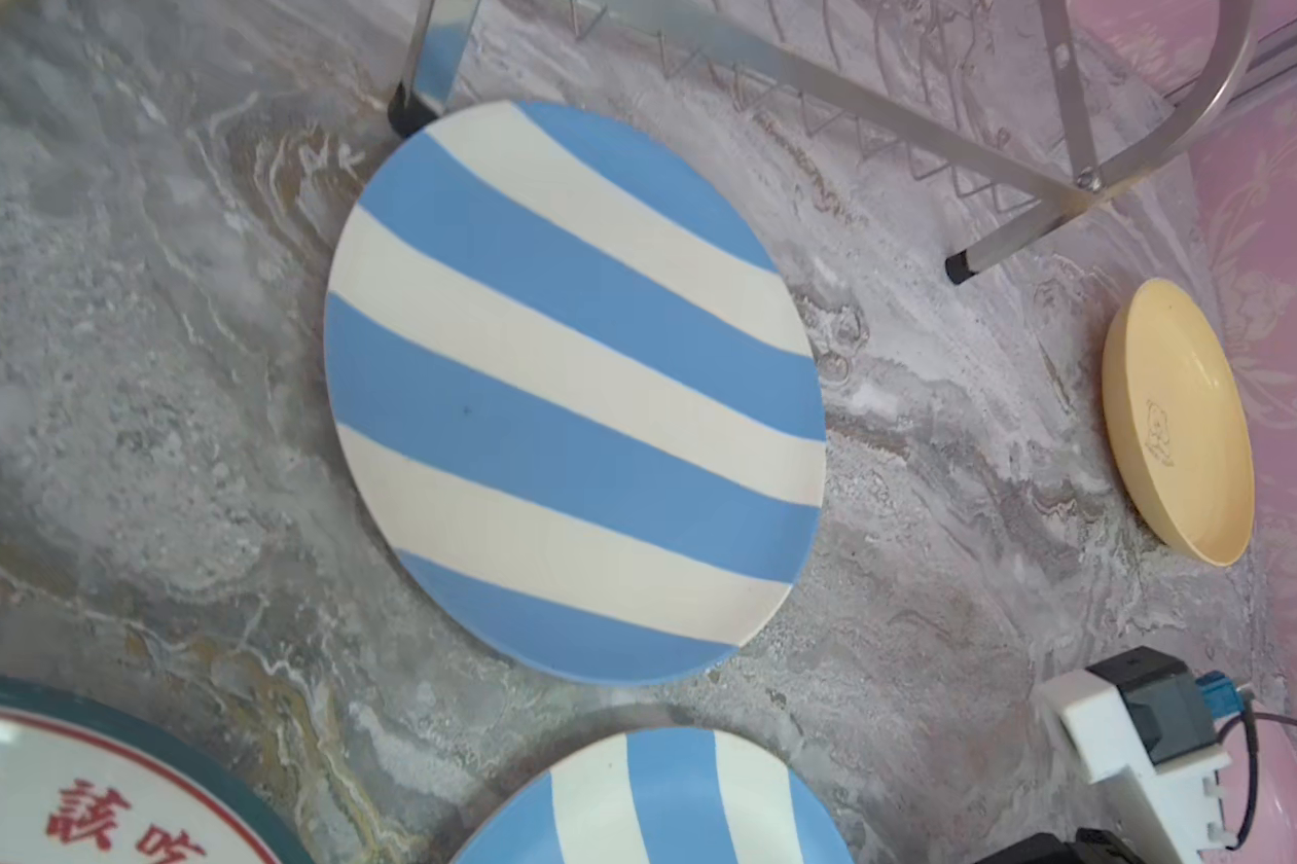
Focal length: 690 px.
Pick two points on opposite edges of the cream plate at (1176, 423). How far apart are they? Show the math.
Actual size ≈ 19.5 cm
Edge pixels: (1141, 286), (1210, 563)
Apparent size = √((1210 - 1141)² + (563 - 286)²) = 285 px
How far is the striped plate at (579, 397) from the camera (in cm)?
23.0
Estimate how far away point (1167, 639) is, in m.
0.487
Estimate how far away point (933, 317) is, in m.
0.391
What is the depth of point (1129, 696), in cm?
24.0
